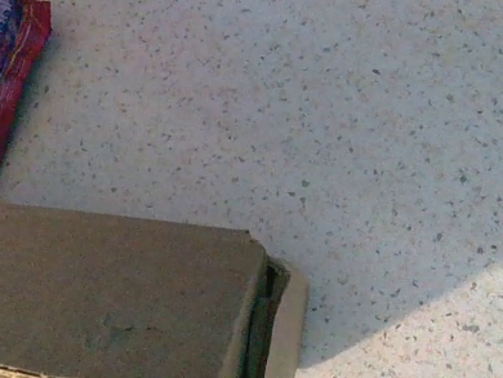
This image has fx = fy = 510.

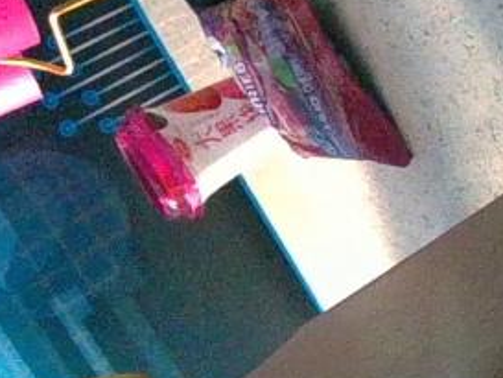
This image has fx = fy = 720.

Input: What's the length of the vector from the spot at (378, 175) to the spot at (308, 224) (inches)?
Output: 8.8
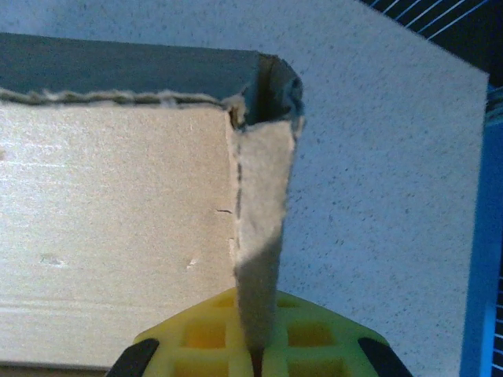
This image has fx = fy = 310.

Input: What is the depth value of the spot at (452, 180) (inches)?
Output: 15.1
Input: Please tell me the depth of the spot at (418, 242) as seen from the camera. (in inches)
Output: 13.9
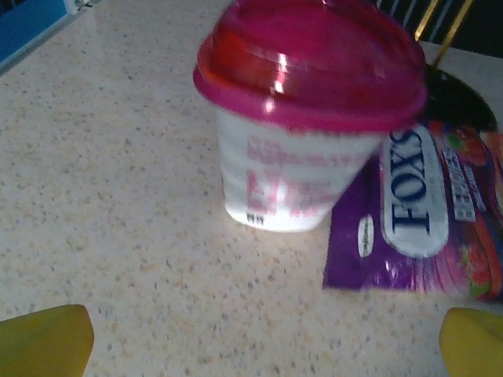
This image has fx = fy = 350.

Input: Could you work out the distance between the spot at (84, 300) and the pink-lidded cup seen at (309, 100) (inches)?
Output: 5.6
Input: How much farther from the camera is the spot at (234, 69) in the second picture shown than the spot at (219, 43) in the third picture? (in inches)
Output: 7.1
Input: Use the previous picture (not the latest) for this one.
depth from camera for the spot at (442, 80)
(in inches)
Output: 15.5
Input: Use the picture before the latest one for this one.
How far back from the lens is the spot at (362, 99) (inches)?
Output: 13.6
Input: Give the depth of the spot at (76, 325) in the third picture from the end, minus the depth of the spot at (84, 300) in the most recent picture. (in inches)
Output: 26.4
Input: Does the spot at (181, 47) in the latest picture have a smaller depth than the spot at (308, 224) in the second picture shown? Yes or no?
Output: Yes.
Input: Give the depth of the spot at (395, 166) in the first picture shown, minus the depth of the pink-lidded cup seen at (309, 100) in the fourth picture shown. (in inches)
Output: 5.6
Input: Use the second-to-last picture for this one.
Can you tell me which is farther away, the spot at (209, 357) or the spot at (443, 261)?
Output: spot at (443, 261)
